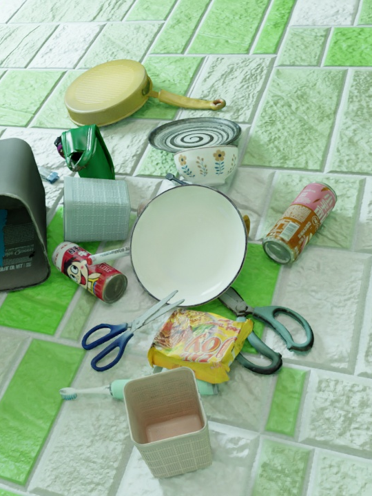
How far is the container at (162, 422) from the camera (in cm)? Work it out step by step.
Opposite edges: (154, 374), (181, 475)
Physical size across the line of sight ≈ 12.9 cm
Size in pixels = sqrt((181 - 154)^2 + (475 - 374)^2) = 105 px
Focal length ≈ 630 px
Distance = focal length * physical size / size in pixels = 630 * 12.9 / 105 = 77.4 cm
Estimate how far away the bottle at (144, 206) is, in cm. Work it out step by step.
Opposite edges: (136, 209), (251, 226)
Physical size across the line of sight ≈ 19.1 cm
Size in pixels = sqrt((251 - 136)^2 + (226 - 209)^2) = 116 px
Distance = focal length * physical size / size in pixels = 630 * 19.1 / 116 = 103.7 cm
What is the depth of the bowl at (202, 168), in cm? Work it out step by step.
Opposite edges: (175, 166), (238, 161)
Physical size across the line of sight ≈ 11.1 cm
Size in pixels = sqrt((238 - 175)^2 + (166 - 161)^2) = 63 px
Distance = focal length * physical size / size in pixels = 630 * 11.1 / 63 = 111.0 cm
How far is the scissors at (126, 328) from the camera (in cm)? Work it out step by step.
Opposite edges: (92, 367), (176, 290)
Physical size across the line of sight ≈ 17.0 cm
Size in pixels = sqrt((176 - 92)^2 + (367 - 290)^2) = 114 px
Distance = focal length * physical size / size in pixels = 630 * 17.0 / 114 = 93.9 cm
